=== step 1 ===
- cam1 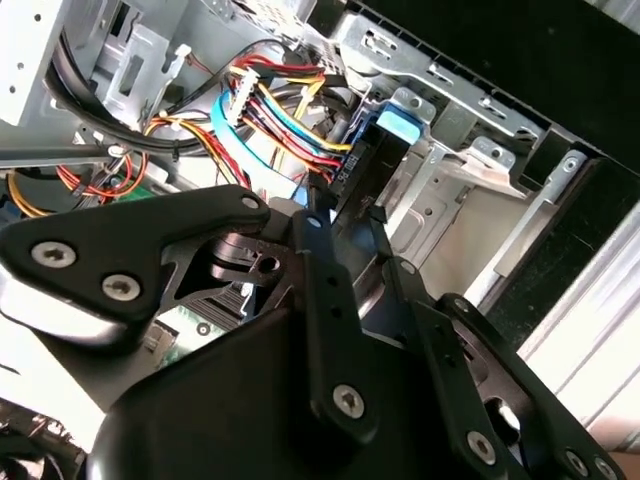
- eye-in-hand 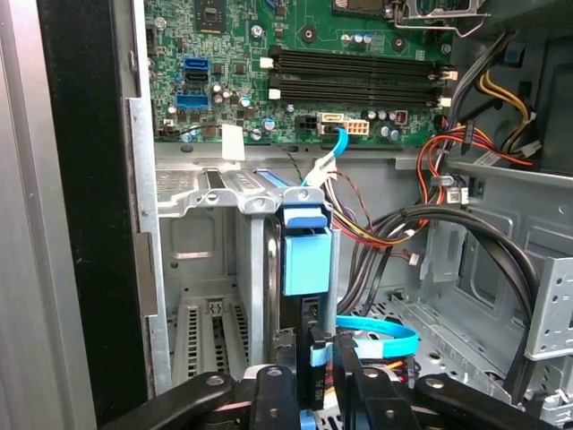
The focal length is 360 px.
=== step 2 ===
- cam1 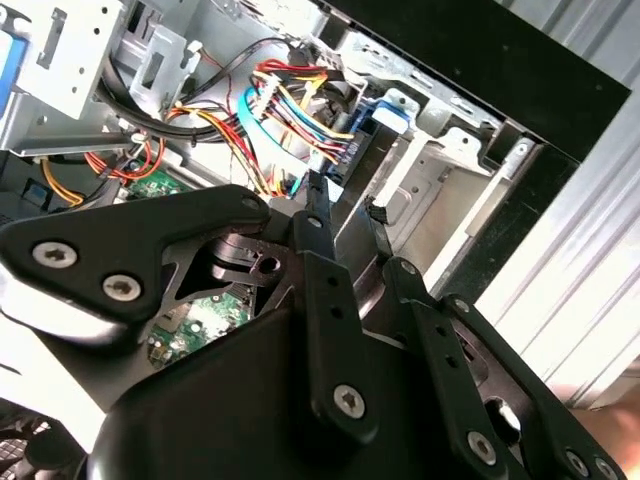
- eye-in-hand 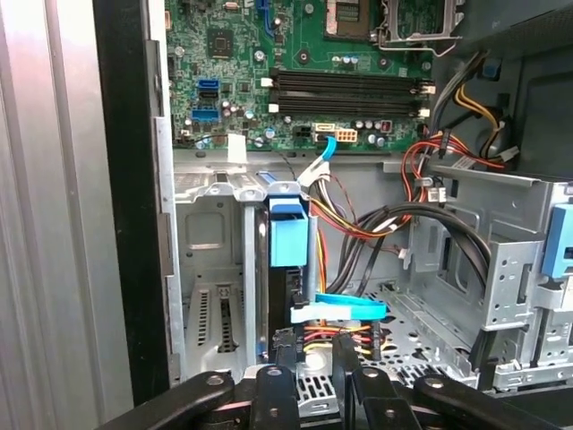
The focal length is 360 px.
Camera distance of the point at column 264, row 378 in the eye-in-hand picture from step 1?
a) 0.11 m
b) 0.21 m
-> a) 0.11 m
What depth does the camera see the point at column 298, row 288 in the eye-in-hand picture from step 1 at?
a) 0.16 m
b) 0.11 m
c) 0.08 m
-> a) 0.16 m
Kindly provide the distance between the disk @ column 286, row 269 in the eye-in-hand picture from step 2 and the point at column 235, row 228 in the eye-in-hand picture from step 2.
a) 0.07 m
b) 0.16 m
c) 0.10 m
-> b) 0.16 m
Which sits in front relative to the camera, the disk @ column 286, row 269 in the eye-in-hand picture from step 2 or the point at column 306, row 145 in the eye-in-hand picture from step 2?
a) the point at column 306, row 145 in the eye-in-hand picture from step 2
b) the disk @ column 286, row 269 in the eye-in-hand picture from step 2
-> b) the disk @ column 286, row 269 in the eye-in-hand picture from step 2
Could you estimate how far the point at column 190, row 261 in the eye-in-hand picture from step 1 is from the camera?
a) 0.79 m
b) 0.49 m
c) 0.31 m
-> c) 0.31 m
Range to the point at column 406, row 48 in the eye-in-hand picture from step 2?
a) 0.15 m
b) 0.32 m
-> b) 0.32 m
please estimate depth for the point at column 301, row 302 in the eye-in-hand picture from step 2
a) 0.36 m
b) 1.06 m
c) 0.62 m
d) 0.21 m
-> d) 0.21 m
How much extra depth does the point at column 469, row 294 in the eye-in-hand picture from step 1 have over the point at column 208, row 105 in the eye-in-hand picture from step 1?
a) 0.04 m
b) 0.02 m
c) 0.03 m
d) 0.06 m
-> d) 0.06 m
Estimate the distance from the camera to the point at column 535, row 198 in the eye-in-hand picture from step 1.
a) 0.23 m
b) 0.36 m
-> a) 0.23 m
